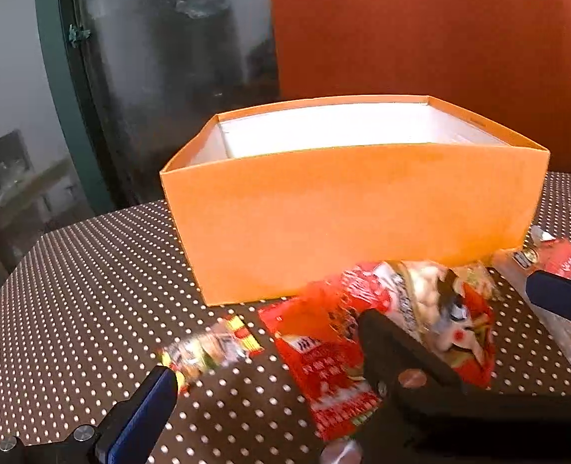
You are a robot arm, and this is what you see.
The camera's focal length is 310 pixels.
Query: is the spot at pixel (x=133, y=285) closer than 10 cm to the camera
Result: no
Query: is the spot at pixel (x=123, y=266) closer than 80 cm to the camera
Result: yes
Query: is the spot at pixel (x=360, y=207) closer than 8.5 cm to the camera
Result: no
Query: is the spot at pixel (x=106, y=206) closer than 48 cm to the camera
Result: no
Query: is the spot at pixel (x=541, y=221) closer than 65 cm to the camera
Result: yes
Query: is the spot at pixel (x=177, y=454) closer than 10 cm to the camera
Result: no
